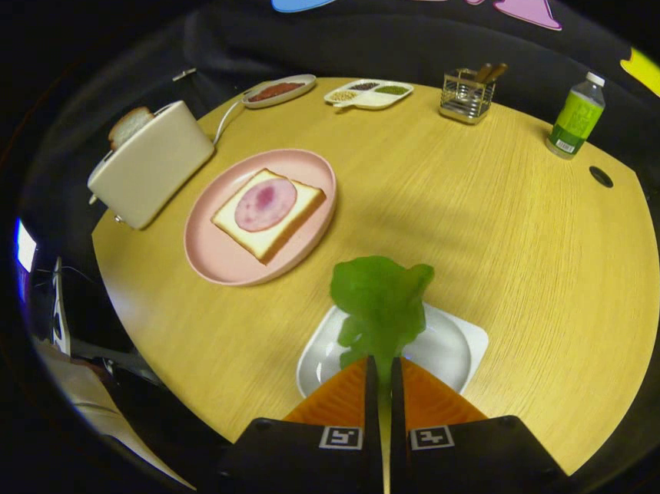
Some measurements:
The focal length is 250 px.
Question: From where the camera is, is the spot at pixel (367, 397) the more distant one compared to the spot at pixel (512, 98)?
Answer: No.

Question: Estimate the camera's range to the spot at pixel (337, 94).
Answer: I'd estimate 44.3 cm.

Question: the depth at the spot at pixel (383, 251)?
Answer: Looks like 25.0 cm.

